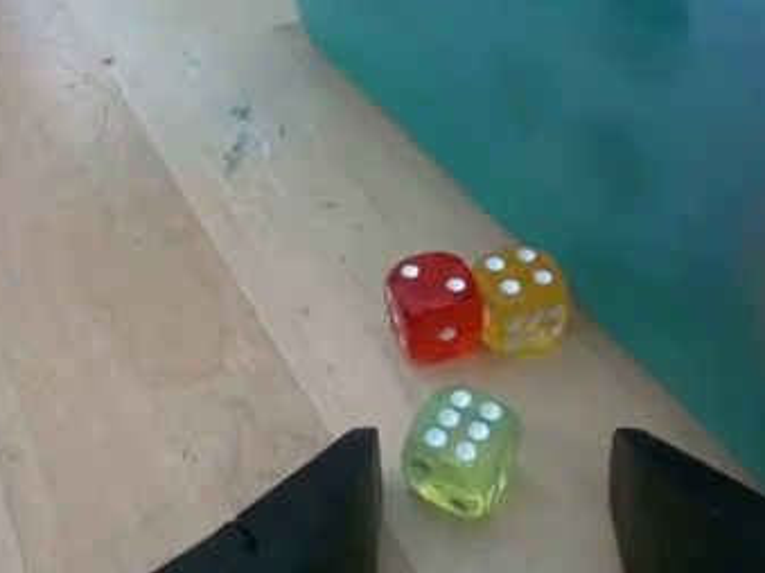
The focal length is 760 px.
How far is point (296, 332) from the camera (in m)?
0.140
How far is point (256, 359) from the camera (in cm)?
13.6
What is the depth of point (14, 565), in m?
0.112
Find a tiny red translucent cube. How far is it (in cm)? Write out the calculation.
Pixel: (429, 289)
Edge pixels: (422, 253), (448, 358)
Span in pixels = sqrt((448 - 422)**2 + (358 - 253)**2) = 108 px
Actual span ~ 1.9 cm
Distance = focal length * actual span / span in pixels = 760 * 1.9 / 108 = 13.4 cm
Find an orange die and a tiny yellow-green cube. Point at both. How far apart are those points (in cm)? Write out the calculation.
Orange die: pixel (520, 276), depth ~ 13.0 cm
Tiny yellow-green cube: pixel (459, 447), depth ~ 10.8 cm
Difference in the image plane ~ 2.9 cm
Depth difference = 13.0 - 10.8 = 2.2 cm
Total distance = sqrt(difference in the image plane**2 + depth difference**2) = sqrt(2.9**2 + 2.2**2) = 3.6 cm
